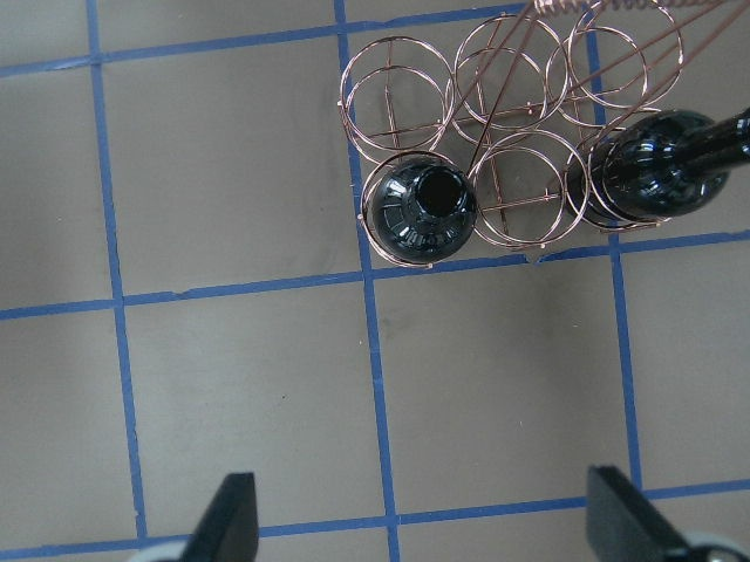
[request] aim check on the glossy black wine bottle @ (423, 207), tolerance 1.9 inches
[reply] nope
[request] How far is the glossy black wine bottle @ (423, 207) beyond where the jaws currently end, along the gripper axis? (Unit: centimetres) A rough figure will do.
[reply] 12 centimetres
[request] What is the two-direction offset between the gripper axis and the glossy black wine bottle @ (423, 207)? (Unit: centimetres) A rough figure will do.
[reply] right 1 centimetre, up 8 centimetres
